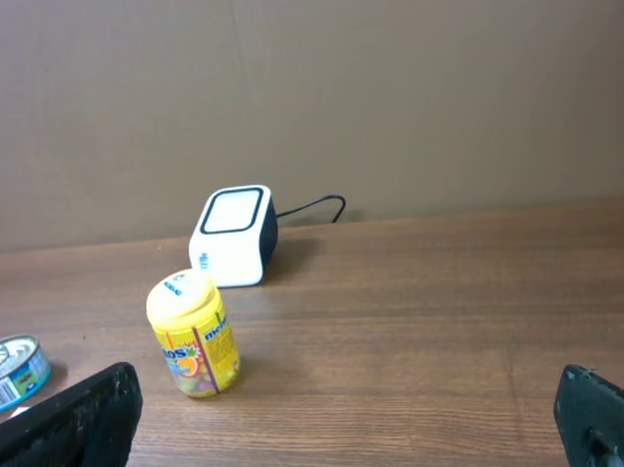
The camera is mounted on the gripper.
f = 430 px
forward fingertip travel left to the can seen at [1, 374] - 21 cm
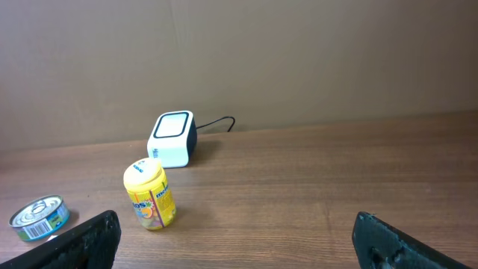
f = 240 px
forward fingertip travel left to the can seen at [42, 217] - 21 cm
